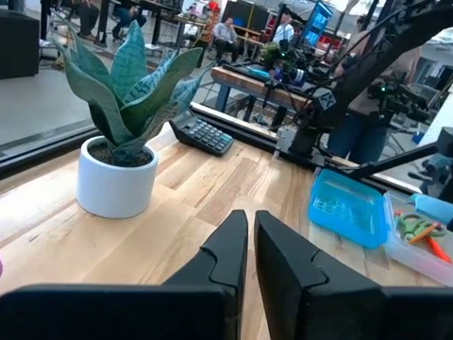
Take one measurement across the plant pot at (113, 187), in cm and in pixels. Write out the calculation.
Actual span ≈ 9.3 cm
Edge pixels: (78, 171), (152, 187)
Span in the image = sqrt((152 - 78)^2 + (187 - 171)^2) = 76 px
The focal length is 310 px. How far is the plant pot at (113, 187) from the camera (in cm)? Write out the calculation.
Depth = focal length * actual span / span in the image = 310 * 9.3 / 76 = 37.9 cm
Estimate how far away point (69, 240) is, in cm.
34.1
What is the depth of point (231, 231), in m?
0.09
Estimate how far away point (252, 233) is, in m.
0.43
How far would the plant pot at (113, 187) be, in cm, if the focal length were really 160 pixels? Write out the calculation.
Depth = focal length * actual span / span in the image = 160 * 9.3 / 76 = 19.6 cm
